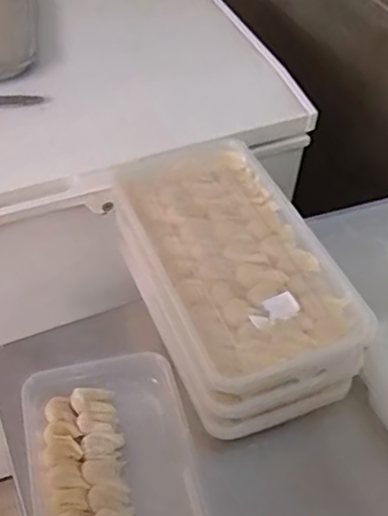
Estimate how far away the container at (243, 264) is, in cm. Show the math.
Edges: (164, 153), (312, 379)
Real size ≈ 29.8 cm
Apparent size = √((312 − 164)² + (379 − 153)²) = 270 px
Focal length ≈ 590 px
Depth = focal length × real size / apparent size = 590 × 29.8 / 270 = 65.1 cm
